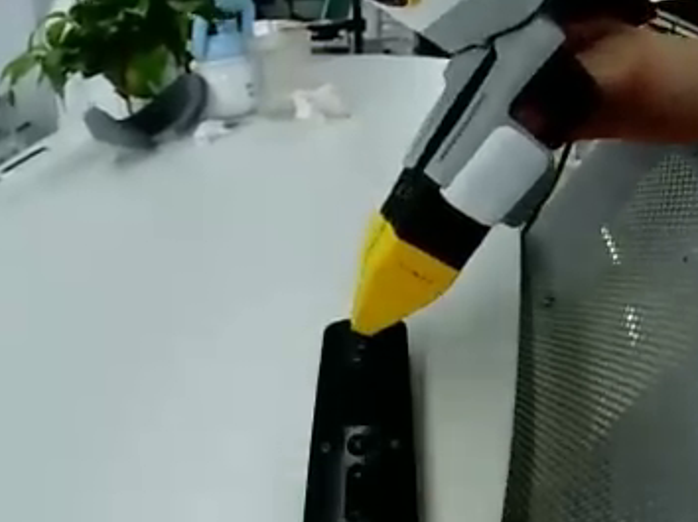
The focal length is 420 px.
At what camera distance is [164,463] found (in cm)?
14.1

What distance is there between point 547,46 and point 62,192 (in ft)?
1.768

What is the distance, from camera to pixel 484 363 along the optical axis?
0.179 m

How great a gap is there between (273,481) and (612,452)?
0.438 ft

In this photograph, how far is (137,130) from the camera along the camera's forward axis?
0.460 m

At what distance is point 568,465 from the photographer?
0.449 feet

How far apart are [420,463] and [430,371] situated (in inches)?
1.83

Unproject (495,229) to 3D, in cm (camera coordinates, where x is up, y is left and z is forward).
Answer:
(2.5, -10.2, 28.1)

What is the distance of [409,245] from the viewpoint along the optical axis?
0.137 meters

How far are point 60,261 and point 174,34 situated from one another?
387 millimetres

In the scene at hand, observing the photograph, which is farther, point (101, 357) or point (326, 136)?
point (326, 136)

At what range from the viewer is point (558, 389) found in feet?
0.561

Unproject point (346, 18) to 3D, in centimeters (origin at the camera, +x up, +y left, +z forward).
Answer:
(103.9, 2.4, 154.6)

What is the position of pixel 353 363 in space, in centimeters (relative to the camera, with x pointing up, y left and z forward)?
(-3.8, -0.2, 15.0)

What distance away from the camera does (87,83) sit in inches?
19.74

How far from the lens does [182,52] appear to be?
20.77 inches

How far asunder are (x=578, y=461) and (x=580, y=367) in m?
0.048

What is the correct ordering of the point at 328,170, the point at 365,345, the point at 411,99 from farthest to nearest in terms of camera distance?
the point at 411,99 → the point at 328,170 → the point at 365,345

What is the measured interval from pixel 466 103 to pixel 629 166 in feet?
0.387

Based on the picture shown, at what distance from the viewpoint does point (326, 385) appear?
0.150m

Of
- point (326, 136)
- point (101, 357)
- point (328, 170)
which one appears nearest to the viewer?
point (101, 357)

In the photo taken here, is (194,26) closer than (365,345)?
No

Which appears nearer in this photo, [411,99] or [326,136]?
[326,136]
